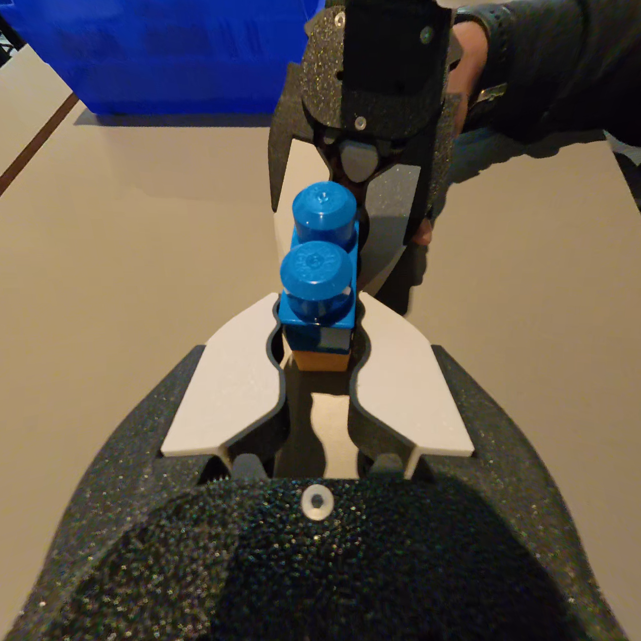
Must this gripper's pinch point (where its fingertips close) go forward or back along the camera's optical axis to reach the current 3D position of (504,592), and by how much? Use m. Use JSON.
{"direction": "back", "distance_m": 0.104}

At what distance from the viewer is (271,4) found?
21.5 centimetres

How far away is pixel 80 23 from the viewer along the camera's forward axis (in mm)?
241

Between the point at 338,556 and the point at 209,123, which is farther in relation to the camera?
the point at 209,123

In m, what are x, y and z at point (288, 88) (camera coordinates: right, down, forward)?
(-0.017, -0.121, 0.140)

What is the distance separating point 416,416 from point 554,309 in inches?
6.90

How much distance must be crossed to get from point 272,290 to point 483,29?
0.224 meters

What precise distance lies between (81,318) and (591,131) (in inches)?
17.92

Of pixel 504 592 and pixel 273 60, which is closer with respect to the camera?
pixel 504 592

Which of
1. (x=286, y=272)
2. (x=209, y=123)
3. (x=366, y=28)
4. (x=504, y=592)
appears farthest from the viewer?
(x=209, y=123)

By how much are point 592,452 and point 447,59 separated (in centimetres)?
21.4

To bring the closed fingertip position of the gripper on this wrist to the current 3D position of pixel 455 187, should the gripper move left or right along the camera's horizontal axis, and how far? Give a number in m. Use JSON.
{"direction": "right", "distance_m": 0.117}

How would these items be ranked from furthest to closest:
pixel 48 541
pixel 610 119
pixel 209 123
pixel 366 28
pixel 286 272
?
pixel 209 123
pixel 610 119
pixel 48 541
pixel 366 28
pixel 286 272

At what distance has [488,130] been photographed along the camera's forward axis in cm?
25.4

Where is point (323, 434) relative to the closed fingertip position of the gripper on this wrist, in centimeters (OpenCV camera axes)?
(0.2, 7.8, 1.8)

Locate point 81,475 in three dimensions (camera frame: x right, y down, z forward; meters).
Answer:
(-0.144, 0.094, 0.162)

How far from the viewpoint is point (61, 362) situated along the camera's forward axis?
0.639ft

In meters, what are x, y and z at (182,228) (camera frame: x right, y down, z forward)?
(-0.123, -0.082, 0.240)

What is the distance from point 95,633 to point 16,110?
1.857 ft

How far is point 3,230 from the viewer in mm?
256

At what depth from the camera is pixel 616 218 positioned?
0.206m

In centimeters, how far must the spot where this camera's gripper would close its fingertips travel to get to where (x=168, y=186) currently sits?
22.7

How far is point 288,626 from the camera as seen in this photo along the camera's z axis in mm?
37

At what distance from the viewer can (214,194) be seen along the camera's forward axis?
0.255 metres

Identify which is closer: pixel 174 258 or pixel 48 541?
pixel 48 541

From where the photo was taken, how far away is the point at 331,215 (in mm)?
106

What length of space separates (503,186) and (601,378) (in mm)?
165
